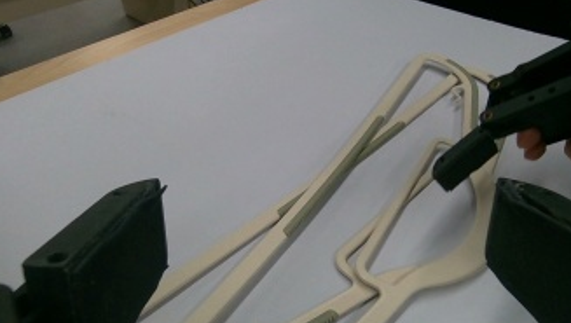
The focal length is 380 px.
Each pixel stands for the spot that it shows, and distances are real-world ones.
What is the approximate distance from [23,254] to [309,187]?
19.3 cm

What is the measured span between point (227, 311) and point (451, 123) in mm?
251

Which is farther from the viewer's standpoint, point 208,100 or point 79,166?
point 208,100

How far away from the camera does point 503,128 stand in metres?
0.22

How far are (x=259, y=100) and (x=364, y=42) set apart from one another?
0.554ft

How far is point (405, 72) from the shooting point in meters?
0.40

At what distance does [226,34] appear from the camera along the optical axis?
471 mm

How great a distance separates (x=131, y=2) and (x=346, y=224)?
202.7 centimetres

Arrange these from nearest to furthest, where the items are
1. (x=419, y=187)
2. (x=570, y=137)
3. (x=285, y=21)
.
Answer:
(x=570, y=137), (x=419, y=187), (x=285, y=21)

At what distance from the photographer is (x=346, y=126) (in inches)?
13.21

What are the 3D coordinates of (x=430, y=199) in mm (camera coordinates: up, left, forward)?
(-28, -104, 271)

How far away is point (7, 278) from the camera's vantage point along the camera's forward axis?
0.23 meters

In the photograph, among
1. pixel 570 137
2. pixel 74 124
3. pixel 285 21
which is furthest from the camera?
pixel 285 21

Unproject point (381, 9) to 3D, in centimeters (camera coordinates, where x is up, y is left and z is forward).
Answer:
(20.8, -13.2, 52.5)

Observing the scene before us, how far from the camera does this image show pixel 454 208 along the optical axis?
0.27m

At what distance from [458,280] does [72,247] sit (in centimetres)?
21.9

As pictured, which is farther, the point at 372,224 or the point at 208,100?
the point at 208,100

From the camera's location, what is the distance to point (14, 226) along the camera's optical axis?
25.3 cm

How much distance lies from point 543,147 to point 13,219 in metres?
0.35

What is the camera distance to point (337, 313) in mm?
208

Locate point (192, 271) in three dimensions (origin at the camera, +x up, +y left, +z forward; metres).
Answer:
(-0.067, 0.056, 0.228)

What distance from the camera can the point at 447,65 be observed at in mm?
407

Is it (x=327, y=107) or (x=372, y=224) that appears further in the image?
(x=327, y=107)
